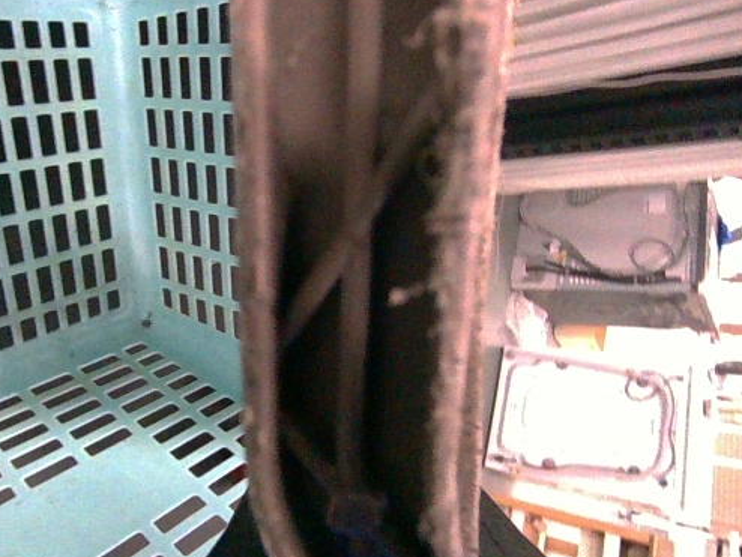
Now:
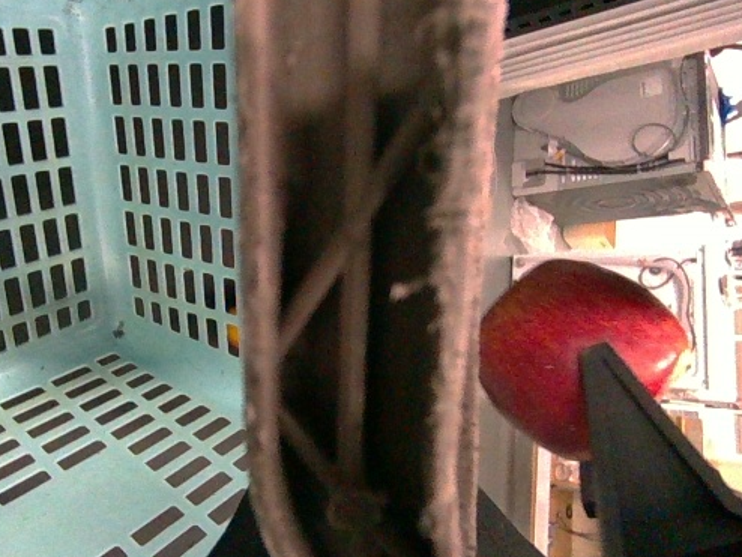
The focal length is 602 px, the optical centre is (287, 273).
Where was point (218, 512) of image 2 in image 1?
out of view
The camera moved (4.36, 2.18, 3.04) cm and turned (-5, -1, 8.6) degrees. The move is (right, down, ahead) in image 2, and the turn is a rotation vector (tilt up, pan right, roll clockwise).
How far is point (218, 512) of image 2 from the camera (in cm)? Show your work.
Same point in image 1: out of view, so can't triangulate
Estimated depth ≈ 25.0 cm
